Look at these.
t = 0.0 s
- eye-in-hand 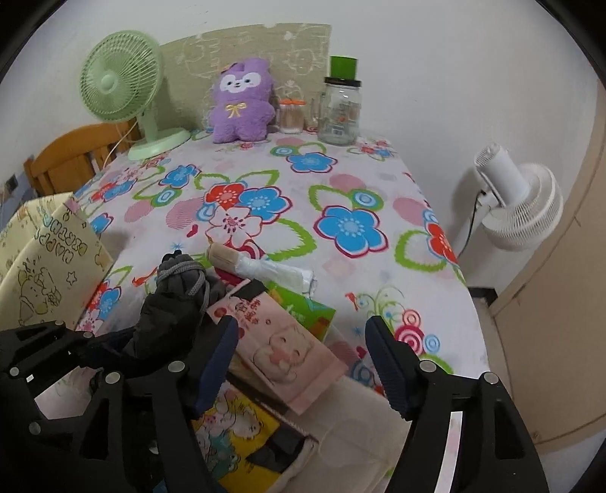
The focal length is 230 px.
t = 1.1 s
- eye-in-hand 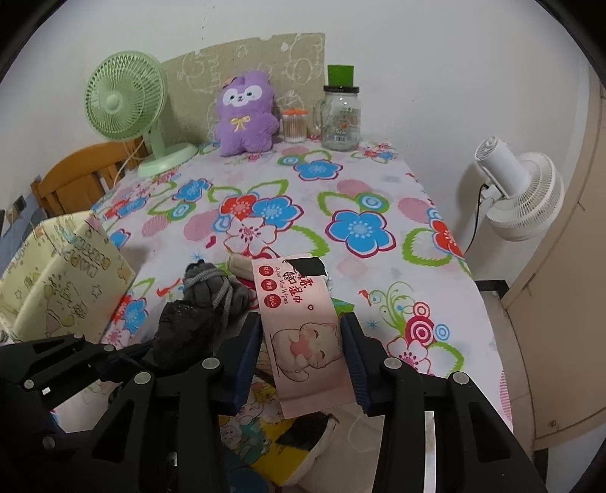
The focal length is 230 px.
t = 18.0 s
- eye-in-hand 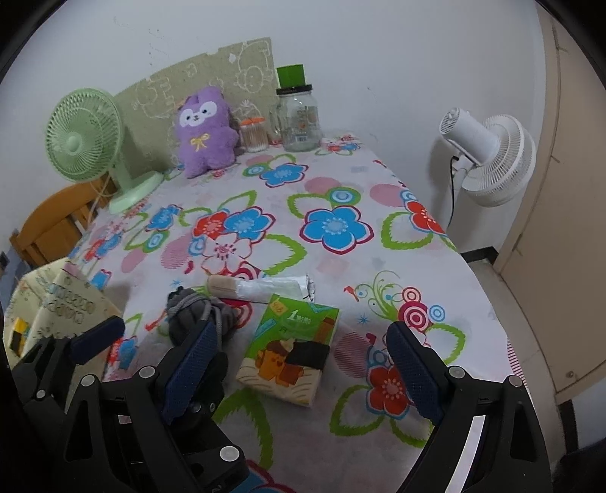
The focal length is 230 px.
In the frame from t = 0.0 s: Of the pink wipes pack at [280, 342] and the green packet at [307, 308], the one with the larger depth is the green packet.
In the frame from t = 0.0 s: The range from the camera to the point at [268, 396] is 4 inches.
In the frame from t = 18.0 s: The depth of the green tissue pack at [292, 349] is 6 inches.
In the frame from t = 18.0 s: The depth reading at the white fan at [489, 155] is 16 inches.
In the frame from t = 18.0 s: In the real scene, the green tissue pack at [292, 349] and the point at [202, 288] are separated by 5 inches, point to point.
